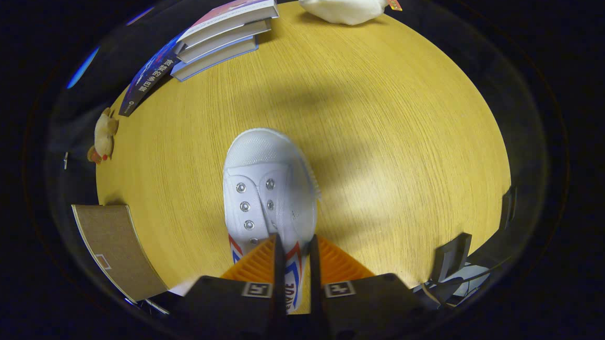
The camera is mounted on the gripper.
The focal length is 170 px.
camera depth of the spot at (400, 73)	17.4 cm.
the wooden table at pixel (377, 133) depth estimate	17.3 cm.
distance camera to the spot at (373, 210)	16.6 cm.
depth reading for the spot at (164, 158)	20.6 cm.
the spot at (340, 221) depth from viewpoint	17.0 cm.
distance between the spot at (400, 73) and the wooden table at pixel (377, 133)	12.4 cm.
